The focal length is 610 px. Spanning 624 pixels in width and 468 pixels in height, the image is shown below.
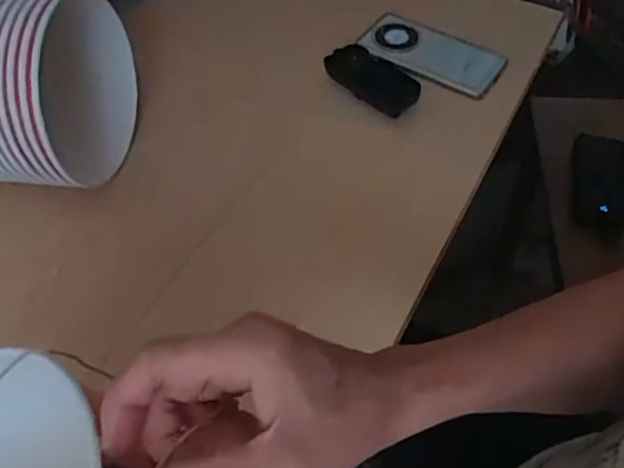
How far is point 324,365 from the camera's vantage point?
0.277m

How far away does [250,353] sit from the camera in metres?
0.268

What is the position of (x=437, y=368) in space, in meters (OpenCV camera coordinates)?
(0.066, 0.070, 0.312)

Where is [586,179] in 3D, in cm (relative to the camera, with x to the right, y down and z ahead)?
(36.8, -7.3, 77.5)

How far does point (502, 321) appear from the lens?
35.3cm

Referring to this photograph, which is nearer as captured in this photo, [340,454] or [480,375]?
[340,454]

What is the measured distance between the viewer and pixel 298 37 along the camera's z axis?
89.9cm

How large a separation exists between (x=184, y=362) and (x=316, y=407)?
0.194 ft

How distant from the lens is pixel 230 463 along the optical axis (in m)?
0.265

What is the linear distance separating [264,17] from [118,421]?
0.726 metres

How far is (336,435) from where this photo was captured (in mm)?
272

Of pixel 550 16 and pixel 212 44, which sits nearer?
pixel 550 16

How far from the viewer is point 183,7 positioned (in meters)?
0.826

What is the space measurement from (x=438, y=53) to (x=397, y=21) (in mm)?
74

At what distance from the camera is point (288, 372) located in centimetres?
26.9

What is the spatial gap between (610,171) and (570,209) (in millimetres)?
73

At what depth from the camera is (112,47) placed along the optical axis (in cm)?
58.9

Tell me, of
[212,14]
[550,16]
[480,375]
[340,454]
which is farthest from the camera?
[212,14]

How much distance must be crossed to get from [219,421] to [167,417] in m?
0.029

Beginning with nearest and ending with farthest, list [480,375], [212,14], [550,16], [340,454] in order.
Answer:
[340,454], [480,375], [550,16], [212,14]

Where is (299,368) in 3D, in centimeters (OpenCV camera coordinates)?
(-0.4, 5.9, 27.1)

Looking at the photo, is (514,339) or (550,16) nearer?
(514,339)

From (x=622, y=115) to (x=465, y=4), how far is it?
0.292 meters
